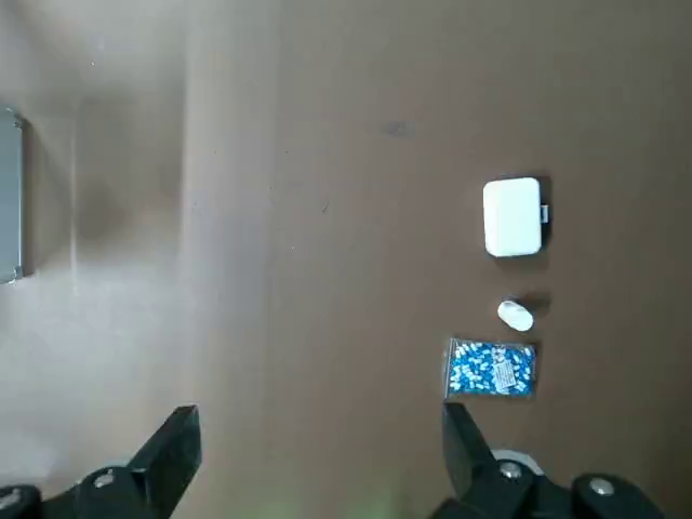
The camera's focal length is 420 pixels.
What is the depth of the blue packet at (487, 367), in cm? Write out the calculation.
Real size ≈ 13.6 cm
Opposite edges: (447, 367), (534, 367)
Apparent size = 534 - 447 = 87 px
Distance = focal length * real size / apparent size = 420 * 13.6 / 87 = 65.7 cm
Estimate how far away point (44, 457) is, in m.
0.680
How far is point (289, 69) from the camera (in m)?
0.593
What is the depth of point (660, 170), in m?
0.612
